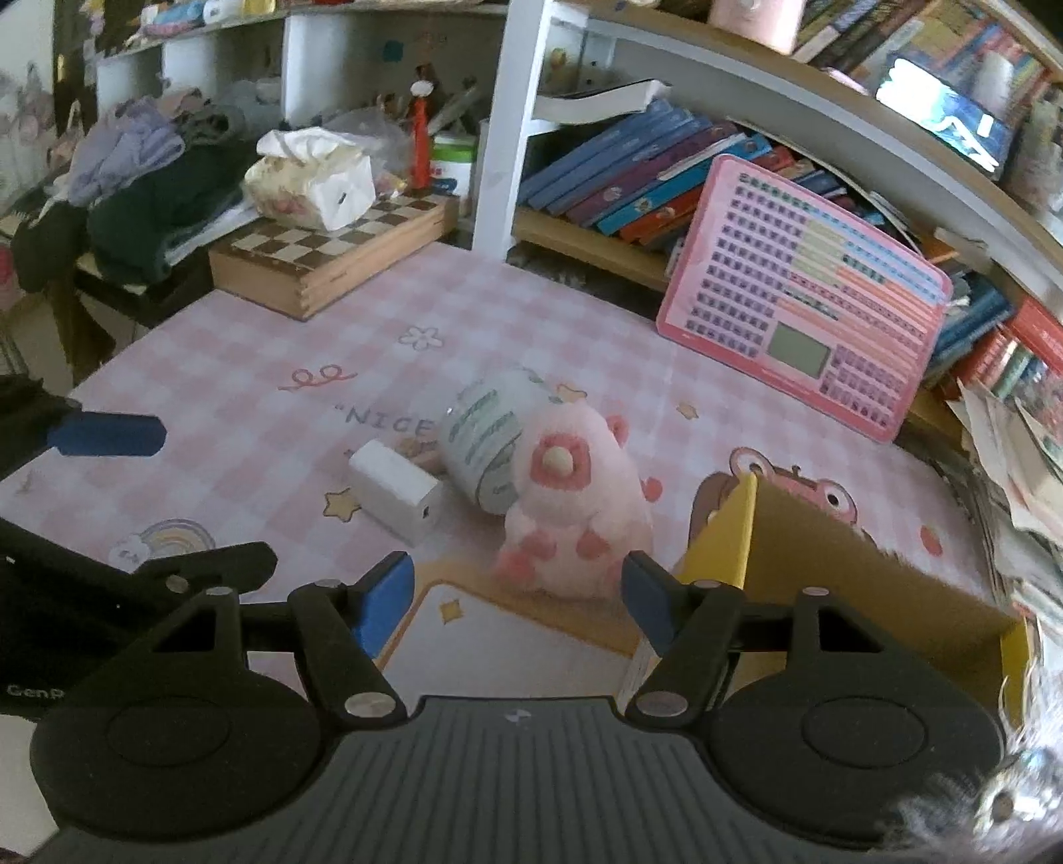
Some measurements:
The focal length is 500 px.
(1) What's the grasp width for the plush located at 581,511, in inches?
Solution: 2.7 inches
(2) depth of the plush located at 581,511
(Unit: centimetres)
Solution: 23.0 centimetres
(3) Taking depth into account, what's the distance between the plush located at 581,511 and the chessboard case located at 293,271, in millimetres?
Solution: 333 millimetres
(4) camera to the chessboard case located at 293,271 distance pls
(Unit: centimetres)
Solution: 39.0 centimetres
